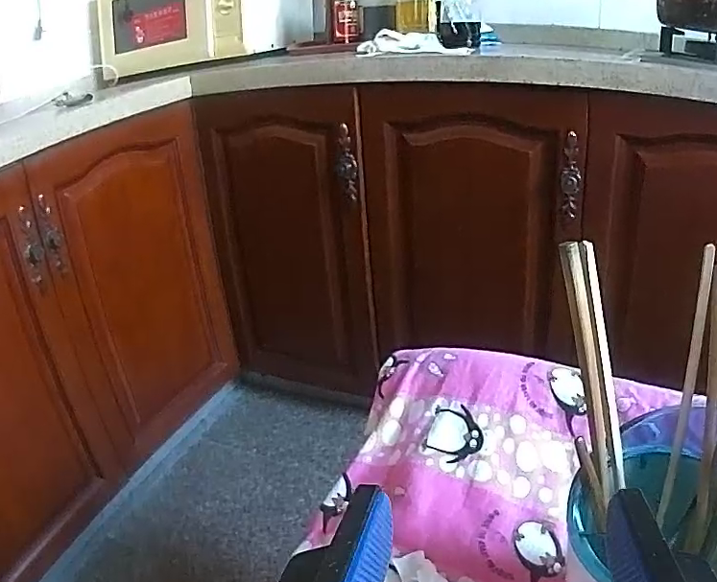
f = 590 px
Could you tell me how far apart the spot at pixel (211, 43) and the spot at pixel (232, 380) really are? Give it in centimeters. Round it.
about 82 cm

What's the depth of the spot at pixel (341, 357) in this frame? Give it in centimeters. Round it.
about 130 cm

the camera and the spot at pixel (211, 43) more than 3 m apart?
no

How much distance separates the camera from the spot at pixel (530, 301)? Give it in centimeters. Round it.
about 104 cm

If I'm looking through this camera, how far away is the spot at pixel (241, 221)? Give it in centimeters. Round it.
about 126 cm

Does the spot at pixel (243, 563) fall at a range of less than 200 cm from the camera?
yes

